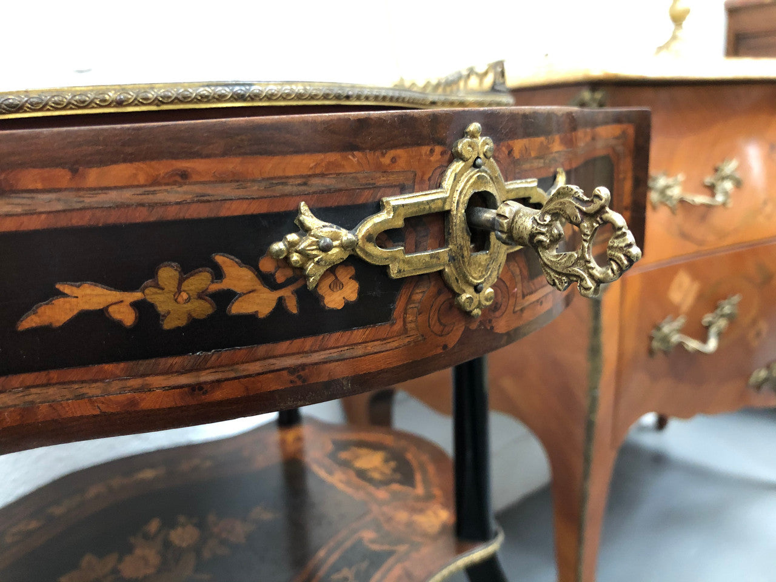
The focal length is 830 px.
| the keyhole longest dimension | 0.024 m |
| the inlaid flower at (x=179, y=295) width | 0.023 m |
| the keyhole est. width | 0.009 m |
| the floral marquetry inlay at (x=196, y=294) depth from viewpoint | 0.261 m |
